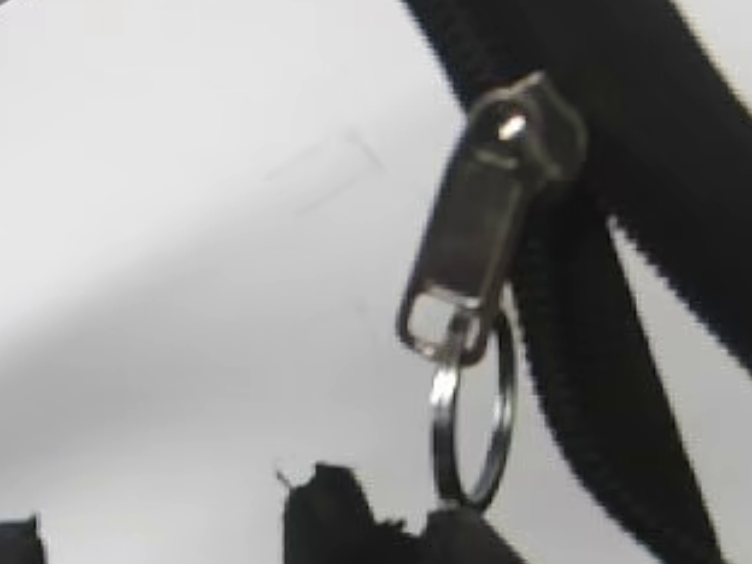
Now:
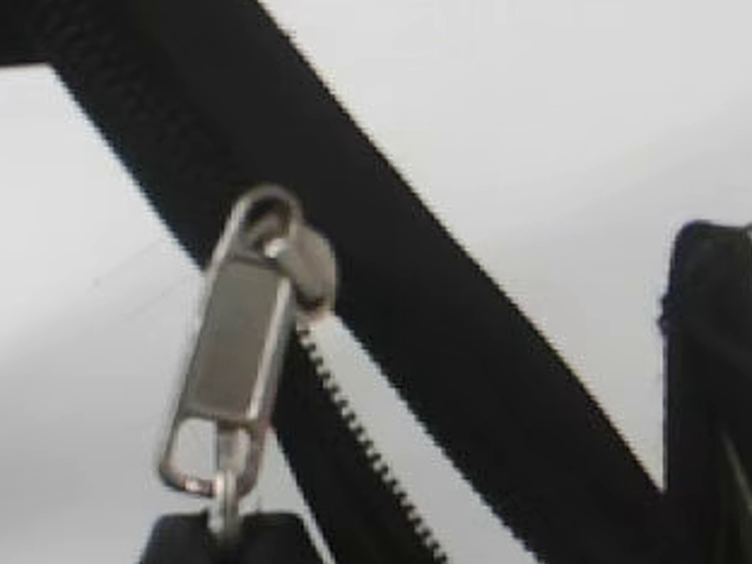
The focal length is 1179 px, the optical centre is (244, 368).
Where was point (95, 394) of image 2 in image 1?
[269, 284]
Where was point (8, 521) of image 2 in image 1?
[185, 407]
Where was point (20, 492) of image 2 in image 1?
[196, 379]
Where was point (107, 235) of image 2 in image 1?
[280, 127]
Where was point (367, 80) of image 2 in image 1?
out of view
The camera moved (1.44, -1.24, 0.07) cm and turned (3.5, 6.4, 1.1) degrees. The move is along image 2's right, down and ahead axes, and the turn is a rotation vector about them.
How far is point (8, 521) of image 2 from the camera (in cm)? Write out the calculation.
In image 1: (185, 407)
Lens distortion: small
Without the rotation = (185, 407) rotated by (-3.5, -6.4, -1.1) degrees = (53, 483)
Disparity in x = 53 − 8 = 45 px
Pixels from centre = 53 − 244 = -191 px
Depth = (focal length × move right − pixels from centre × move ahead) ÷ disparity = (1179 × 1.44 − (-191) × 0.07) ÷ 45 = (1697.76 − (-13.37)) ÷ 45 = 1711.13 ÷ 45 = 38.0 cm
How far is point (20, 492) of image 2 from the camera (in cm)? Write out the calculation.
In image 1: (196, 379)
Lens distortion: small
Without the rotation = (196, 379) rotated by (-3.5, -6.4, -1.1) degrees = (64, 454)
Disparity in x = 64 − 20 = 44 px
Pixels from centre = 64 − 244 = -180 px
Depth = (focal length × move right − pixels from centre × move ahead) ÷ disparity = (1179 × 1.44 − (-180) × 0.07) ÷ 44 = (1697.76 − (-12.6)) ÷ 44 = 1710.36 ÷ 44 = 38.9 cm
